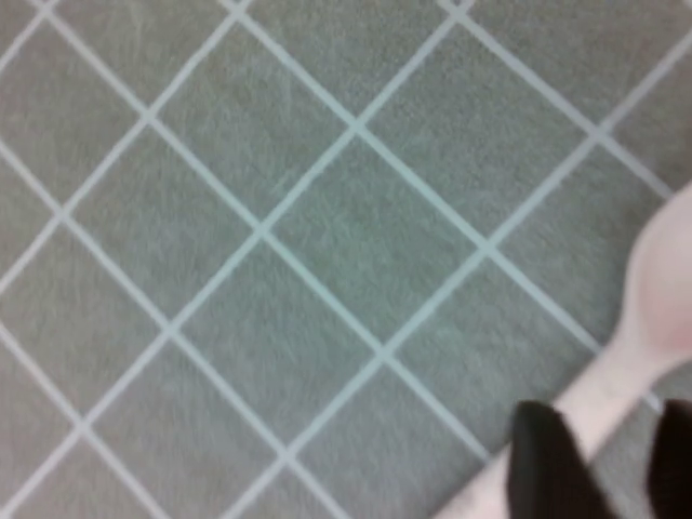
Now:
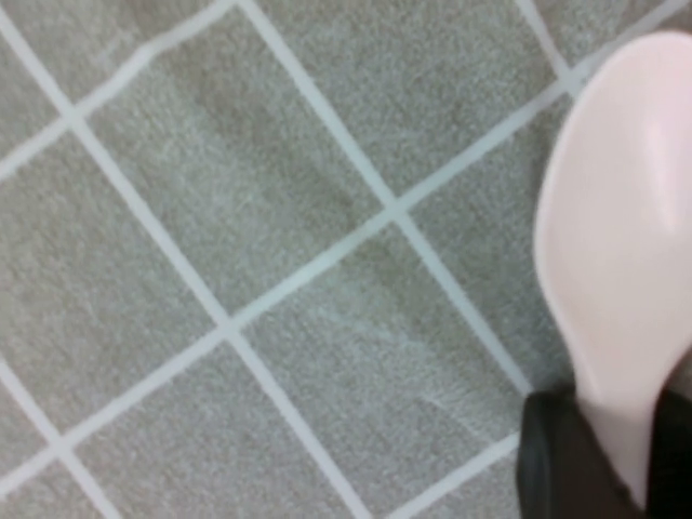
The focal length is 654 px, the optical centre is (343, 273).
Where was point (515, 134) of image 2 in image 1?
[565, 182]
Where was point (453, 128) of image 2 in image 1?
[521, 186]
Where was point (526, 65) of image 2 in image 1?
[563, 136]
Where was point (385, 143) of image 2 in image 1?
[475, 205]
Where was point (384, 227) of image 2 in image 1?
[485, 261]
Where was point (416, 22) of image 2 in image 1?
[482, 124]
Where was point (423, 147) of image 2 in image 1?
[502, 203]
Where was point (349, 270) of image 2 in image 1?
[466, 295]
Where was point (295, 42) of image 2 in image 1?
[405, 154]
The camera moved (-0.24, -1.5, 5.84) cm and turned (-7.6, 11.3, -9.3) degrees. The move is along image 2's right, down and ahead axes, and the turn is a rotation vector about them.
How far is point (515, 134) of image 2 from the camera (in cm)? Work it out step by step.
Match in image 1: (565, 182)
Lens distortion: small
With the camera's turn undone = (565, 182) rotated by (7.6, -11.3, 9.3) degrees = (451, 124)
Parallax in x = 451 - 515 = -64 px
Pixels from centre = 451 - 343 = 108 px
Depth = (focal length × move right - pixels from centre × move ahead) / parallax = (654 × (-0.24) - 108 × 5.84) / (-64) = (-156.96 - 630.72) / (-64) = -787.68 / (-64) = 12.3 cm
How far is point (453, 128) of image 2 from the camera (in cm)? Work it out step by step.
Match in image 1: (521, 186)
Lens distortion: small
With the camera's turn undone = (521, 186) rotated by (7.6, -11.3, 9.3) degrees = (409, 120)
Parallax in x = 409 - 453 = -44 px
Pixels from centre = 409 - 343 = 66 px
Depth = (focal length × move right - pixels from centre × move ahead) / parallax = (654 × (-0.24) - 66 × 5.84) / (-44) = (-156.96 - 385.44) / (-44) = -542.4 / (-44) = 12.3 cm
